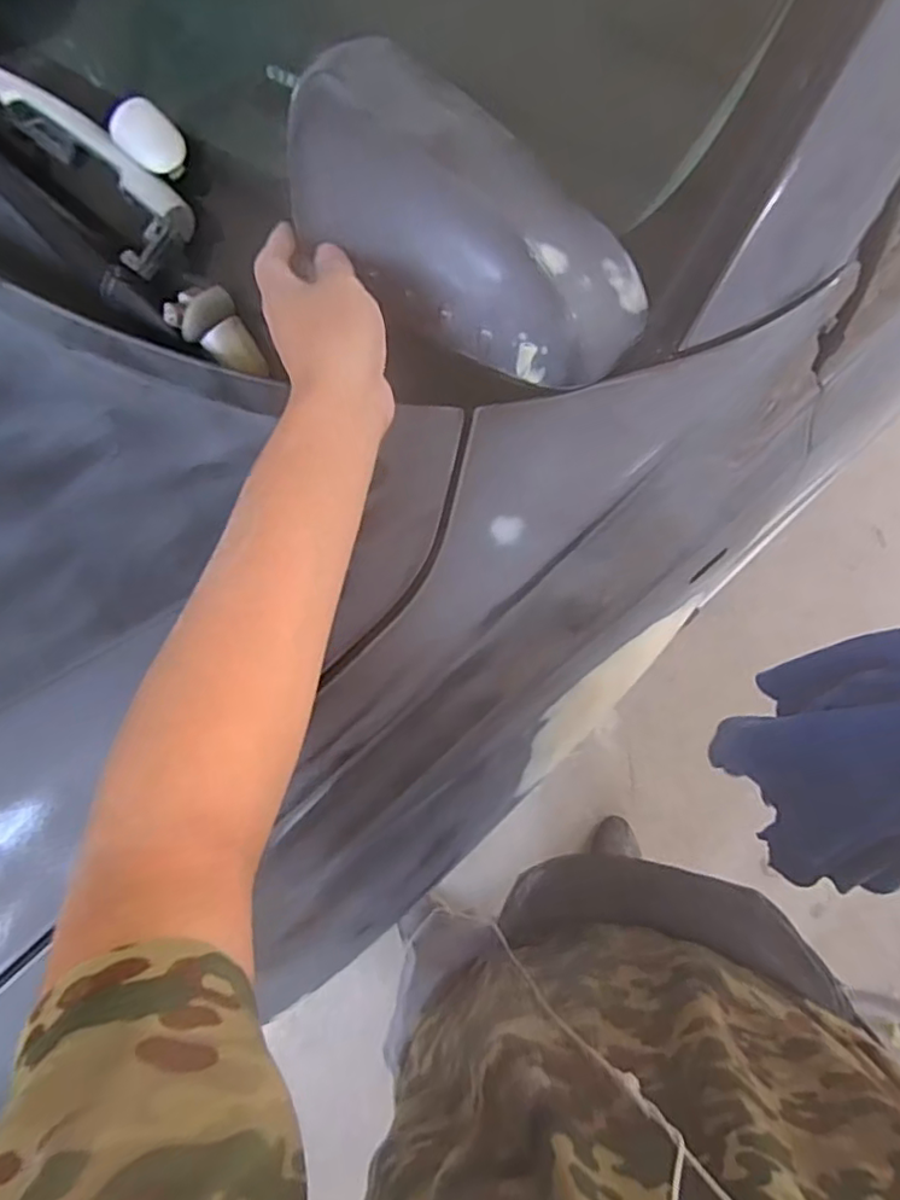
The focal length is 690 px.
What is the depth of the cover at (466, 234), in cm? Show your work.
Edge pixels: (291, 93), (628, 350)
Actual span ≈ 25.4 cm
Apparent span = √((628 − 291)² + (350 − 93)²) = 424 px
Distance from the camera = focal length × actual span / apparent span = 690 × 25.4 / 424 = 41.3 cm
